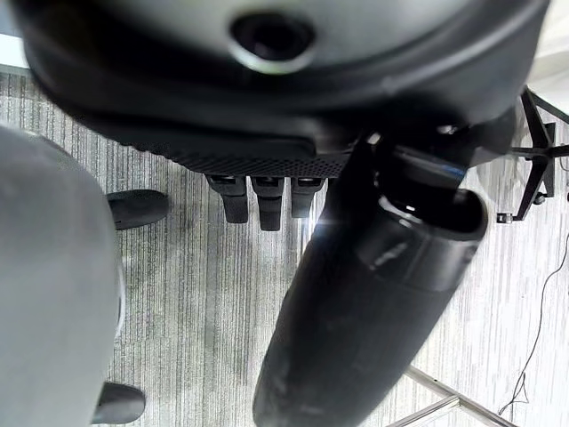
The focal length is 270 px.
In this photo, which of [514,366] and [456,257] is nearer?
[456,257]

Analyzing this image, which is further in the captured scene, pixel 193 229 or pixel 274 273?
pixel 274 273

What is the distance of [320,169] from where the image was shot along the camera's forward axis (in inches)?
3.11

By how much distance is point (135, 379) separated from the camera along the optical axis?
57.4 centimetres

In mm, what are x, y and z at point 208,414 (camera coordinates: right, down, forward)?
(-212, 456, 653)

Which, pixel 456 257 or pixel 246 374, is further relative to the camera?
pixel 246 374

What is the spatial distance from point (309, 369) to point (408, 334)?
0.081 feet

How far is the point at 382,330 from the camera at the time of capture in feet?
0.196

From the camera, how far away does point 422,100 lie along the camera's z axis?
0.166 ft

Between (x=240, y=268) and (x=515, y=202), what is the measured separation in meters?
1.071

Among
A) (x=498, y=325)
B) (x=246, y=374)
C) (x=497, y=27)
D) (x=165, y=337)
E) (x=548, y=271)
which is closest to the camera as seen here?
(x=497, y=27)

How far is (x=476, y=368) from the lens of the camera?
3.336 feet

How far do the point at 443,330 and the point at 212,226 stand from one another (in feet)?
2.728

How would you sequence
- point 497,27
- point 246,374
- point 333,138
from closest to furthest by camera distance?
1. point 497,27
2. point 333,138
3. point 246,374

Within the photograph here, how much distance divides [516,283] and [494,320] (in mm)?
186

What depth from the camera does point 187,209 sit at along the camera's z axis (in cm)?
61.0

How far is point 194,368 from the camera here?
0.633 m

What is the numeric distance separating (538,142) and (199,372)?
126.6 centimetres

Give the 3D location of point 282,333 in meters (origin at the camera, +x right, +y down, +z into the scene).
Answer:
(-0.004, 0.029, 0.073)

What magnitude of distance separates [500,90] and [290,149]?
0.043 meters

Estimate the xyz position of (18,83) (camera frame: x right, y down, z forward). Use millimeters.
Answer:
(-489, -247, 467)

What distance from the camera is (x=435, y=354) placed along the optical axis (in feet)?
2.997

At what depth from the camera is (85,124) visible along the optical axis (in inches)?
2.45
